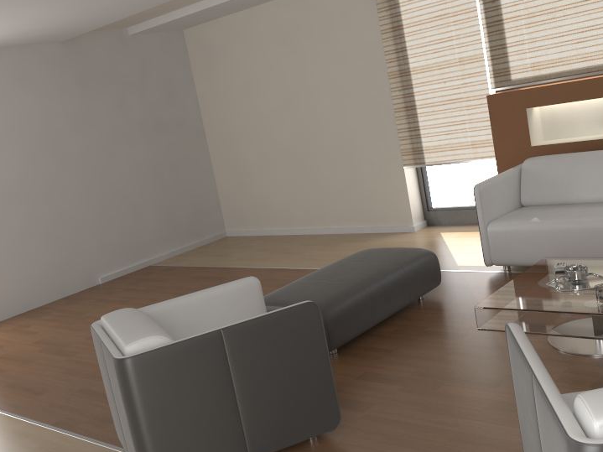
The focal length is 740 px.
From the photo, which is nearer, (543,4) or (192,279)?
(543,4)

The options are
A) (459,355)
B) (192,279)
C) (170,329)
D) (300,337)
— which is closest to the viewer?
(300,337)

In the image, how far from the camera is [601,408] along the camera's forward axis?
177cm

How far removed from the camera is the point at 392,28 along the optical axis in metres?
6.90

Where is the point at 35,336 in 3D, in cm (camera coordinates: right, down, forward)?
(-223, 93, 612)

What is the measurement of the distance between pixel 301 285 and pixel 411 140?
280cm

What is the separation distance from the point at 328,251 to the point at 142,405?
4362mm

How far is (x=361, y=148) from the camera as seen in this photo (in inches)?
295

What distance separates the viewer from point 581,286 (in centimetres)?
389

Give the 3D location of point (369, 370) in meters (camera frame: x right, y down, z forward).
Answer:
(0.37, 0.79, 4.10)

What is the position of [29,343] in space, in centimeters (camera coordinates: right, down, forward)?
(-221, 96, 595)

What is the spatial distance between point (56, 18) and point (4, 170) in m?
1.75

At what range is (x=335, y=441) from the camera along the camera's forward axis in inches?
132

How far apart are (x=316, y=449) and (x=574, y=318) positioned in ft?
4.45

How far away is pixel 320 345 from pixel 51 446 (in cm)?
164

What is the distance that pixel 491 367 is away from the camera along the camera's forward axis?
3839mm

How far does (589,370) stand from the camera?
142 inches

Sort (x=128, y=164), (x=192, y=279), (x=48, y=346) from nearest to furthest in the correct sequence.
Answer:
(x=48, y=346) → (x=192, y=279) → (x=128, y=164)

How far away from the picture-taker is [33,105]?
23.7 ft

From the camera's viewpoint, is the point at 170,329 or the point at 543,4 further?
the point at 543,4

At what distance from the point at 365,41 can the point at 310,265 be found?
2.21 m

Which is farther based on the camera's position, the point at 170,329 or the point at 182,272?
the point at 182,272

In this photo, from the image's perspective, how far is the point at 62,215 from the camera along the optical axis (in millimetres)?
7441
